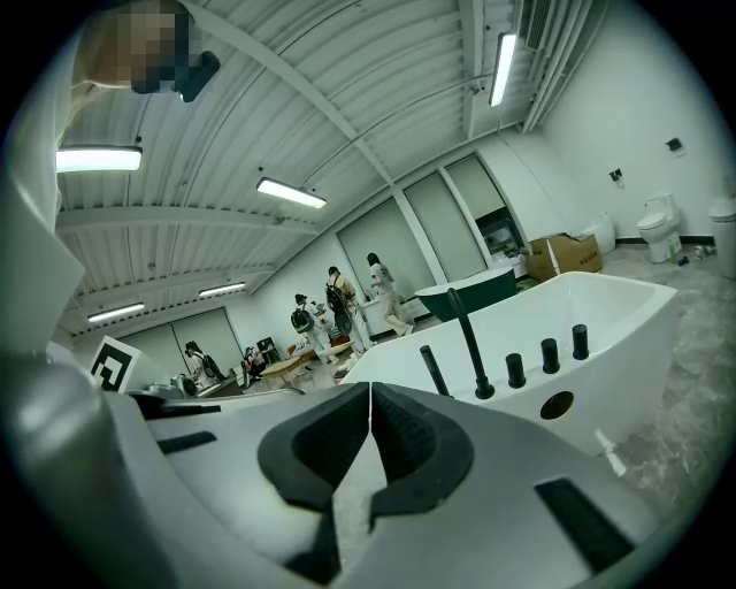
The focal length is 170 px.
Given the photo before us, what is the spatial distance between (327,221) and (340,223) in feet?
1.10

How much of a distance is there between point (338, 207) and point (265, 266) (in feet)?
8.84

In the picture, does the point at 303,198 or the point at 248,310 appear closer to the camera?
the point at 303,198

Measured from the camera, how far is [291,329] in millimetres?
5128

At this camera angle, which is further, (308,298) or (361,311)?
(308,298)

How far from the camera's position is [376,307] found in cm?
334.3

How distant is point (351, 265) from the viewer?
4.05 metres

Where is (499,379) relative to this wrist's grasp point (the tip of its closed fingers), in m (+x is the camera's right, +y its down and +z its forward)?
(0.390, 0.198, 0.308)

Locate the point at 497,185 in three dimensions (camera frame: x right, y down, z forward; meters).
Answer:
(2.435, -2.072, 2.572)

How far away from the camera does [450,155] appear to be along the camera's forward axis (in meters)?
2.73

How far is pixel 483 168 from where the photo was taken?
2645 mm

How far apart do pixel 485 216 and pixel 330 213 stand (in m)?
3.26

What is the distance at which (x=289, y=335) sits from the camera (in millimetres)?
5225

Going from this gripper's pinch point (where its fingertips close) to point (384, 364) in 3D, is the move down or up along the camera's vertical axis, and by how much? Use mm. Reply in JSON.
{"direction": "down", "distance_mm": 341}

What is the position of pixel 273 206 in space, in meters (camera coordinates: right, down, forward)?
(-1.620, -1.466, 2.517)

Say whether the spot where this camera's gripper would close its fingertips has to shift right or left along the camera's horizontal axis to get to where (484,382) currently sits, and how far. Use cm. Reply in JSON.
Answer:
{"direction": "right", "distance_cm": 31.1}

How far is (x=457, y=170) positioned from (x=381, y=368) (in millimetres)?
3871

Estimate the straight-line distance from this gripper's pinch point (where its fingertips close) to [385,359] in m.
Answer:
0.95

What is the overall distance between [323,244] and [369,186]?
5.752 feet

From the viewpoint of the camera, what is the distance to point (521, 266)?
8.414 feet

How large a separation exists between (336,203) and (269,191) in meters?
1.80

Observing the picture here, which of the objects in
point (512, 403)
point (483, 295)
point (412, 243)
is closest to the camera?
point (512, 403)

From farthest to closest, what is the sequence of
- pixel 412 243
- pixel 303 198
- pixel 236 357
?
pixel 236 357, pixel 412 243, pixel 303 198

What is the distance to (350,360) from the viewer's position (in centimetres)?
149.3

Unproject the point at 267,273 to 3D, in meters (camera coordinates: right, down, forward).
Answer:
(-3.162, -0.642, 4.899)

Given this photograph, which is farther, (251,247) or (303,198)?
(251,247)

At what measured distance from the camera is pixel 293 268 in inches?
183.04
